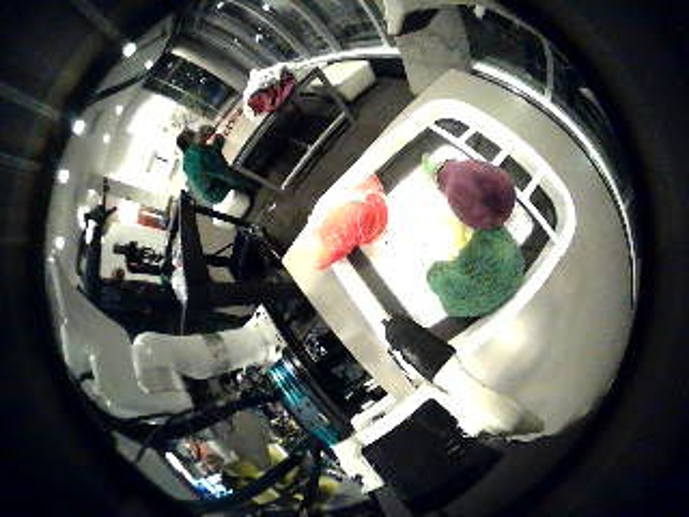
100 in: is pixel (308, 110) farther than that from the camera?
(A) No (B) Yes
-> (A) No
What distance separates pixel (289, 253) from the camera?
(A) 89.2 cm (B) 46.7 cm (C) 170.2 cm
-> (B) 46.7 cm
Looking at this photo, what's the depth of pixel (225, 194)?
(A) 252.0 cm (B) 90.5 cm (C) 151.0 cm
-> (C) 151.0 cm
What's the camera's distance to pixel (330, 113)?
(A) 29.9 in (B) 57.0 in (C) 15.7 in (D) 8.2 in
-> (B) 57.0 in
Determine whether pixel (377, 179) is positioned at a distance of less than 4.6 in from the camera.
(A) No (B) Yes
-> (A) No
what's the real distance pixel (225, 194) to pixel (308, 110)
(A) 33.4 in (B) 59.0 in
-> (B) 59.0 in
